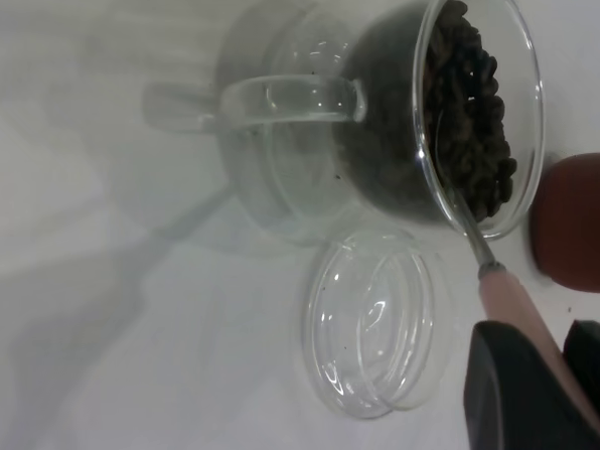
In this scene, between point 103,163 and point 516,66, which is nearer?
point 103,163

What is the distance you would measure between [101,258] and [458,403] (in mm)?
242

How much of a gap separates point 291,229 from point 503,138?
93 mm

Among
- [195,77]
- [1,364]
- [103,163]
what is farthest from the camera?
[195,77]

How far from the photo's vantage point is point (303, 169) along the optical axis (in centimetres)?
27.0

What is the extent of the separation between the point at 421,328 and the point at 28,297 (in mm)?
211

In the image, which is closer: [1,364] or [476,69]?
[1,364]

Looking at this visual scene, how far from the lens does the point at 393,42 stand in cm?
20.0

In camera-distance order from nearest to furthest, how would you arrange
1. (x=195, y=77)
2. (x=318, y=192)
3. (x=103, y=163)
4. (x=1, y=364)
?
(x=1, y=364), (x=103, y=163), (x=195, y=77), (x=318, y=192)

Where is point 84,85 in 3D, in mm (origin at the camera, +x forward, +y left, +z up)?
(200, 69, 45)

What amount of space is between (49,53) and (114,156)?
1.44 inches

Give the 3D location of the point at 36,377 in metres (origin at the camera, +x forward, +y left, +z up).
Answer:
(0.188, 0.079, -0.046)

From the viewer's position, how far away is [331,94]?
0.623 ft

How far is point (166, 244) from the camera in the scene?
0.726 ft

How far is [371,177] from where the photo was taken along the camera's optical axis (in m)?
0.212

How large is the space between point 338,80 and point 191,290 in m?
0.094

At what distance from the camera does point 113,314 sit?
0.677 ft

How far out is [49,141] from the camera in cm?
19.2

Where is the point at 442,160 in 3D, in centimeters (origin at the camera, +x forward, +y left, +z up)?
(21.5, -5.0, 2.2)

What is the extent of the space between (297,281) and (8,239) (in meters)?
0.122

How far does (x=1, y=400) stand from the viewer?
0.180 meters

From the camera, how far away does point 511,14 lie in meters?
0.233

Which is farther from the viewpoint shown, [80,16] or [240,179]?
[240,179]
